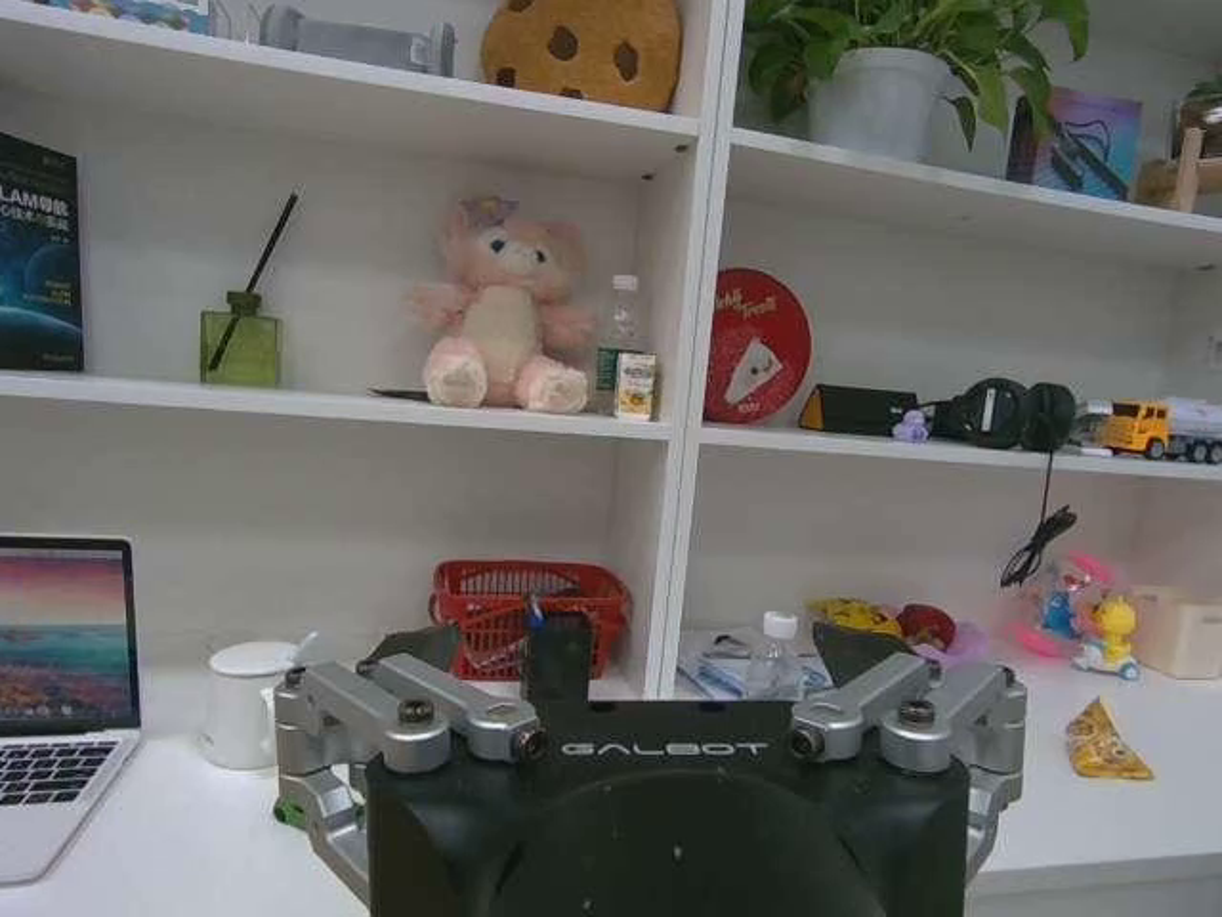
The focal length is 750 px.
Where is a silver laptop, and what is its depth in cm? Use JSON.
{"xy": [69, 688], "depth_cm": 69.7}
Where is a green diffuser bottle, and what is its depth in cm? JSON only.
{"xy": [239, 339], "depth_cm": 94.0}
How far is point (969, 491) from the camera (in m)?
1.265
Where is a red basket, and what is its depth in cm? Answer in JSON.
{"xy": [468, 602], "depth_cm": 90.7}
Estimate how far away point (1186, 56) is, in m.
1.239
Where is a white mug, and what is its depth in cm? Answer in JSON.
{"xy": [243, 669], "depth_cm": 69.0}
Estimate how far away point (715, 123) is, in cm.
83.8
